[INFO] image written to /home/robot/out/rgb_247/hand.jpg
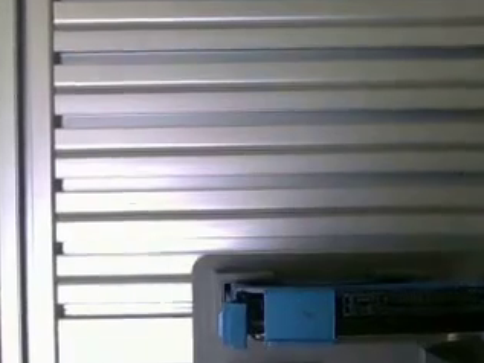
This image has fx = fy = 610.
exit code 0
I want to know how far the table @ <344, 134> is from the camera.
39 cm

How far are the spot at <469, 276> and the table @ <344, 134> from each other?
12 cm

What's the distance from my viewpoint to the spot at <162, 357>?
37 cm

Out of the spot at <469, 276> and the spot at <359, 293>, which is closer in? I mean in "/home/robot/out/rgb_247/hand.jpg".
the spot at <359, 293>

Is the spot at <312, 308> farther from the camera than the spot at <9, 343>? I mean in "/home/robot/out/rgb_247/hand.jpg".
nope

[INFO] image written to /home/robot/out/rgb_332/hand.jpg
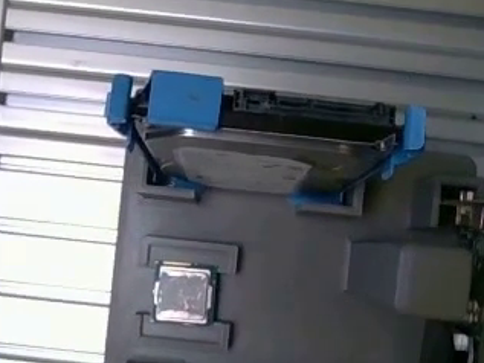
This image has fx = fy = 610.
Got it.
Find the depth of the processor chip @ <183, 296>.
35 cm

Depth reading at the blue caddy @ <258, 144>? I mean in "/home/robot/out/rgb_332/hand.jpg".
23 cm

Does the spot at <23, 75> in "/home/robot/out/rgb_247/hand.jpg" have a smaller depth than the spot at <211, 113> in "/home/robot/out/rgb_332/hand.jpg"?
nope

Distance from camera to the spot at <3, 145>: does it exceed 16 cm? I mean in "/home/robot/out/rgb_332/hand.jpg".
yep

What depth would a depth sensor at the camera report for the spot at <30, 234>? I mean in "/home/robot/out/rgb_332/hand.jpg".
37 cm

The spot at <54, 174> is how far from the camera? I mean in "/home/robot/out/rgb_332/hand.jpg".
38 cm

